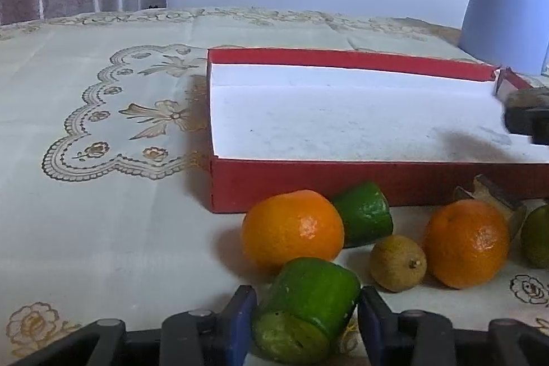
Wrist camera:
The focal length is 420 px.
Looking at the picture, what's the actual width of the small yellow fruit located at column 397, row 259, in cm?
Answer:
About 2.6 centimeters
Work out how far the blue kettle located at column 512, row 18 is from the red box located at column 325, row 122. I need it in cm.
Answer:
About 41.1 centimeters
